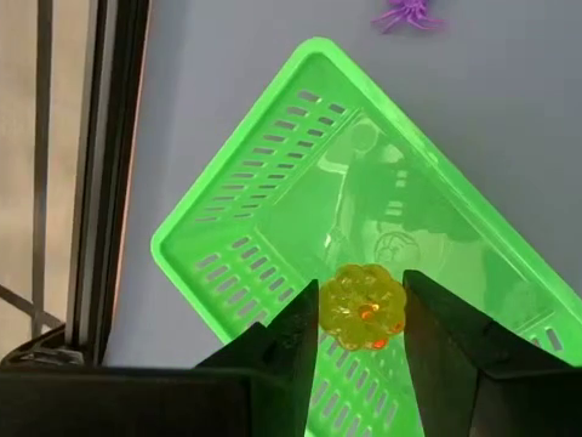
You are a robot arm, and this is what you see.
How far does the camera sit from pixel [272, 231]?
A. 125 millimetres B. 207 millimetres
B.
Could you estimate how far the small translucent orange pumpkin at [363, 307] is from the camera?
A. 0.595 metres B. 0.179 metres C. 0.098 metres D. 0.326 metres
C.
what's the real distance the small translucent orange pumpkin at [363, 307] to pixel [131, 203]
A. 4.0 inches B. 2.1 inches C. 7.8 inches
C.
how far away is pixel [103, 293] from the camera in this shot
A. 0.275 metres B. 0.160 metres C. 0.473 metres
A.
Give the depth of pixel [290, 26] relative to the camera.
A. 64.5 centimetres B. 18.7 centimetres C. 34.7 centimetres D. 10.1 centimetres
B.
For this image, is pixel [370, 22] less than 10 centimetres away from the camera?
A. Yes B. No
B.
